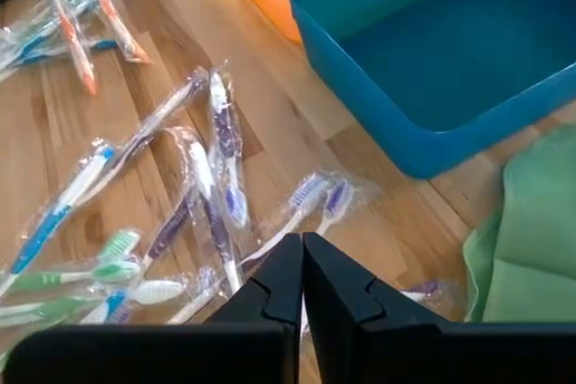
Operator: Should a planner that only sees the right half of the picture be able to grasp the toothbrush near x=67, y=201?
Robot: No
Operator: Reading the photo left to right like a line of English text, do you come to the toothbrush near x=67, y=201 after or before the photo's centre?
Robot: Before
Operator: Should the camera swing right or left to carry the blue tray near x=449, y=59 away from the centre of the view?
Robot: Left
